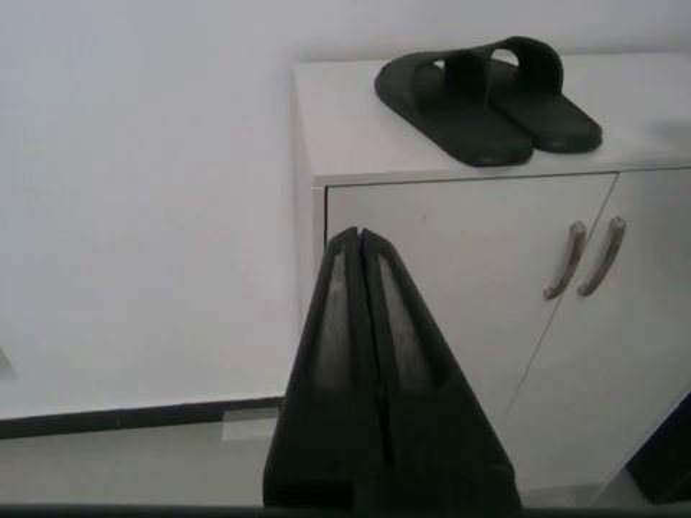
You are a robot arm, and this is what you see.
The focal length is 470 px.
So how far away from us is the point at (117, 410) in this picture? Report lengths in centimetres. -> approx. 68.9 centimetres
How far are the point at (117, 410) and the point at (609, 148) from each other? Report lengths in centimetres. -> approx. 70.6 centimetres
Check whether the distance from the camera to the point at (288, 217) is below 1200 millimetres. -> yes
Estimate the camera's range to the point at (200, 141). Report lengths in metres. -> approx. 0.458 metres
